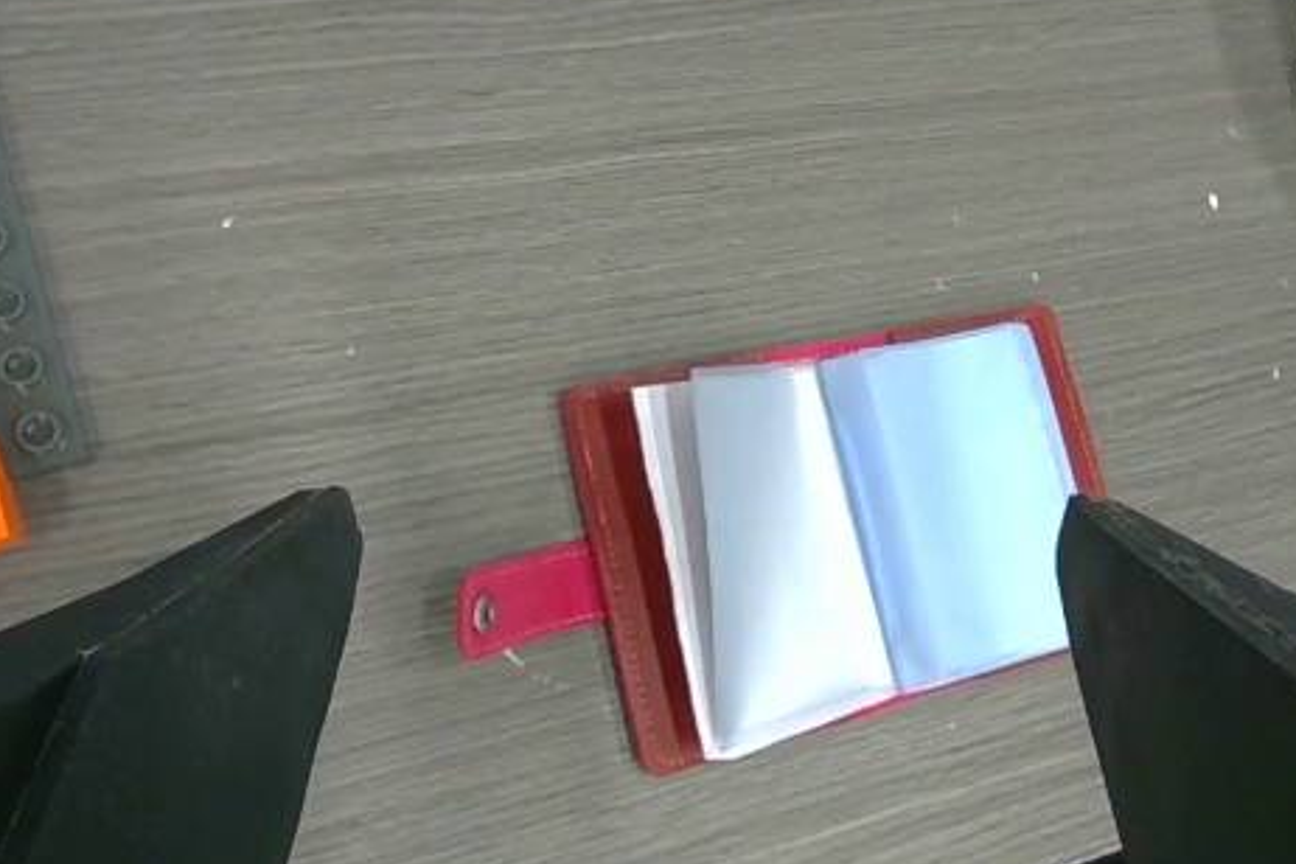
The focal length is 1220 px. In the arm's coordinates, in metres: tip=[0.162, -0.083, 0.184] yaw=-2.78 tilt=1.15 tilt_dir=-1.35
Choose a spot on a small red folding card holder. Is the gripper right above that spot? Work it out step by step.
Small red folding card holder: pixel (582, 584)
Spot straight below the gripper: (502, 598)
Gap right in the picture ~ 0.022 m
Gap up in the picture ~ 0.005 m
Picture right, in the arm's axes = (cos(yaw), sin(yaw)) = (cos(-2.78), sin(-2.78)) = (-0.935, -0.354)
Picture up, in the arm's axes = (-sin(yaw), cos(yaw)) = (0.354, -0.935)
Move = gap right * picture right + gap up * picture up = 0.022 * (-0.935, -0.354) + 0.005 * (0.354, -0.935) = (-0.019, -0.012) m
Goal = tip + move = (0.162, -0.083) + (-0.019, -0.012) = (0.143, -0.095) m
Distance to move = sqrt((-0.019)**2 + (-0.012)**2) = 0.022 m
Lined up (within 0.02 m)? 0.022 >= 0.02, so no
